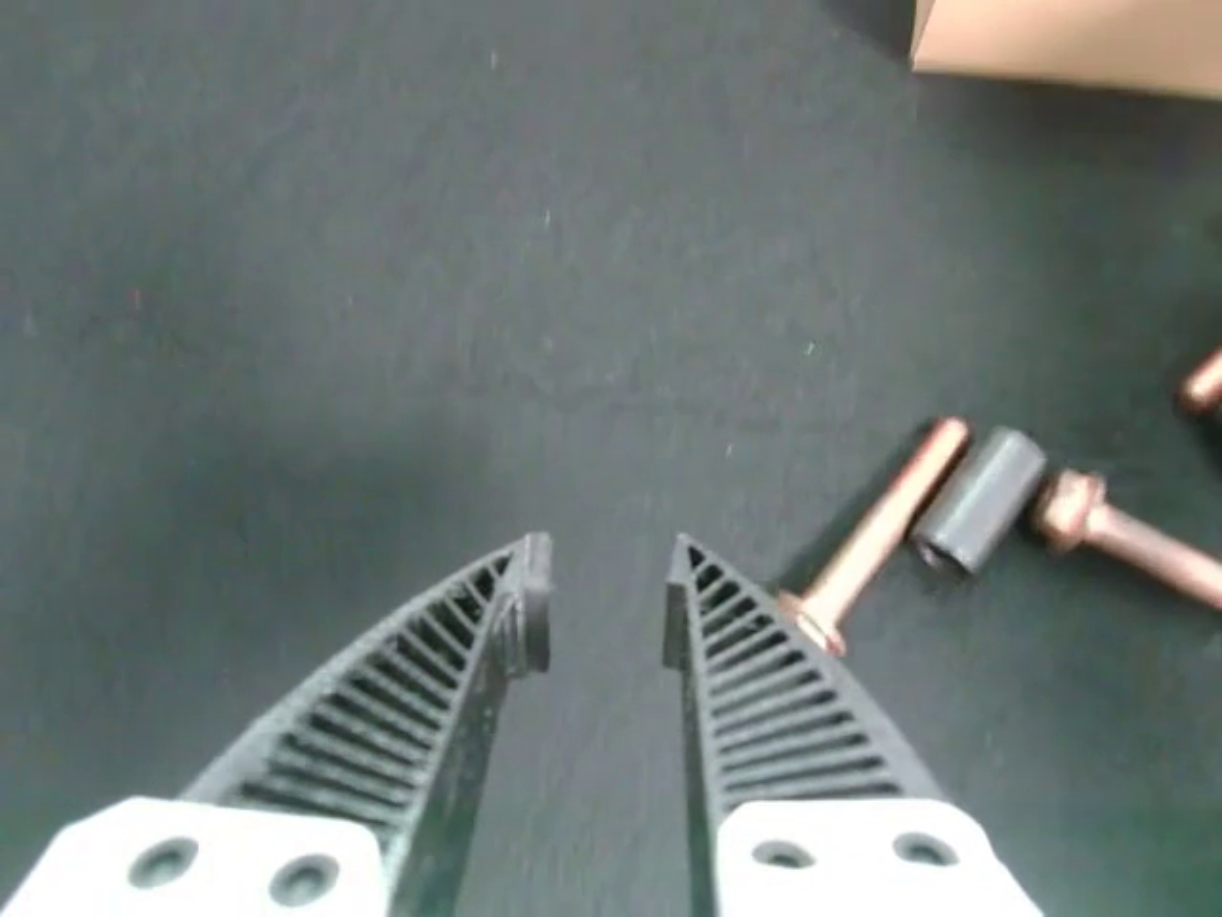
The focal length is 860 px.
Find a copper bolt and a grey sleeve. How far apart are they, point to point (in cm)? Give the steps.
Copper bolt: at (881, 530), depth: about 20.9 cm
Grey sleeve: at (982, 503), depth: about 20.4 cm
Difference in the image plane: about 2.3 cm
Depth difference = 20.9 - 20.4 = 0.5 cm
Straight-line distance = sqrt(difference in the image plane^2 + depth difference^2) = sqrt(2.3^2 + 0.5^2) = 2.4 cm
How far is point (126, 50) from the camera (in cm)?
29.8
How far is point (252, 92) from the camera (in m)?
0.285
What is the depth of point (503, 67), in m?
0.278
